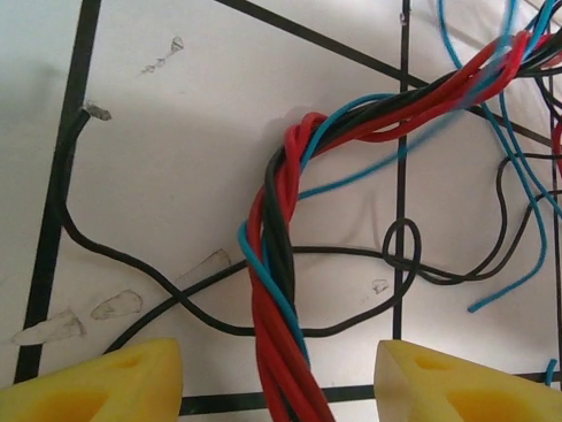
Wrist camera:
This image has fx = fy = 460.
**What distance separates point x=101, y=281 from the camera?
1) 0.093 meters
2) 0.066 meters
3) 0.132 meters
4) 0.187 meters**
1)

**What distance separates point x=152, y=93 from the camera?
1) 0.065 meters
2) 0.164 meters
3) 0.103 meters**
3)

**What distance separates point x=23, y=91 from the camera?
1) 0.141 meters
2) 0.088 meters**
2)

